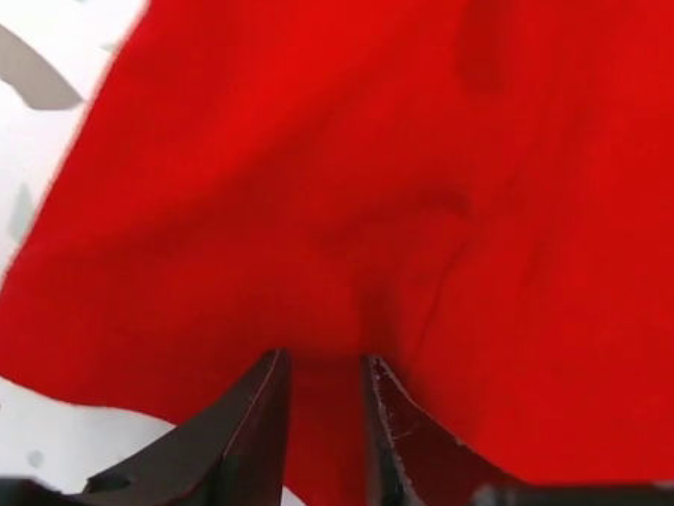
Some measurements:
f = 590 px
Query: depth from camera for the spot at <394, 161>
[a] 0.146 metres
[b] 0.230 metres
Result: [a]
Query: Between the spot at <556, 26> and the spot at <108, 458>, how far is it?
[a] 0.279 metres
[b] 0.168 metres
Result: [b]
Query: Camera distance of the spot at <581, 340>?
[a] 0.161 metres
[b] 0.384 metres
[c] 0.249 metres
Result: [a]
